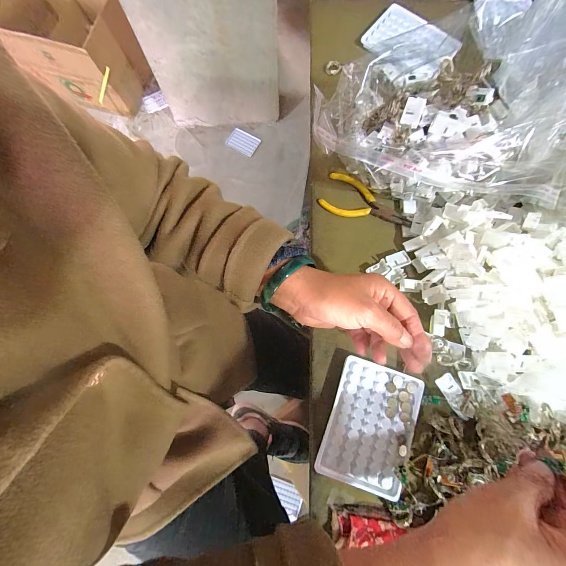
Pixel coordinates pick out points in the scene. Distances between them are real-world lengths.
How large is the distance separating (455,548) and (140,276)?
28.7 centimetres

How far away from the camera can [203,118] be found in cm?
112.3

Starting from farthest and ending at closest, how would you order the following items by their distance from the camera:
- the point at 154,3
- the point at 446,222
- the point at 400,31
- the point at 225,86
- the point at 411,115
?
the point at 225,86 → the point at 154,3 → the point at 400,31 → the point at 446,222 → the point at 411,115

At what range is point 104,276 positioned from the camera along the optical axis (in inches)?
7.59

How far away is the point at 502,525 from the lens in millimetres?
188

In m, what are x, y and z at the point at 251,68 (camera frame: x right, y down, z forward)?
(-0.107, -0.738, 0.954)

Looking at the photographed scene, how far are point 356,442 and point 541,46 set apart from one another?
0.46 m

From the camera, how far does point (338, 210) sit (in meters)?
0.37

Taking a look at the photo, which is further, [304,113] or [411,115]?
[304,113]

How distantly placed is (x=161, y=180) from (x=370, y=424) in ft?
1.13

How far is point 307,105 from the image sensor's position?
1212 millimetres

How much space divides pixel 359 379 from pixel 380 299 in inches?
4.48

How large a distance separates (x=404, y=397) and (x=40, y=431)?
322mm

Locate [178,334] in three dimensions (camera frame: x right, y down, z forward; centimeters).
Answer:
(-13.5, 6.6, 35.8)

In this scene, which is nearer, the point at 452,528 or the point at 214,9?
the point at 452,528

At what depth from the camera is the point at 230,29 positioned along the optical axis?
83.0 centimetres

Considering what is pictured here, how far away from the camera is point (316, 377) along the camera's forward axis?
33.7 centimetres

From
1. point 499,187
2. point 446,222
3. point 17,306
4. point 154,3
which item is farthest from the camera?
point 154,3

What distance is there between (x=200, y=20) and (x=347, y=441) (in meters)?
1.10

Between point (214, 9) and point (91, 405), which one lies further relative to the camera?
point (214, 9)

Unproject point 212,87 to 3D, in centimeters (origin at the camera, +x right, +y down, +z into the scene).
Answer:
(-25.7, -70.9, 100.6)

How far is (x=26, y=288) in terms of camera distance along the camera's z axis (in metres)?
0.14

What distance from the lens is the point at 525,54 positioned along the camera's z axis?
0.29 metres
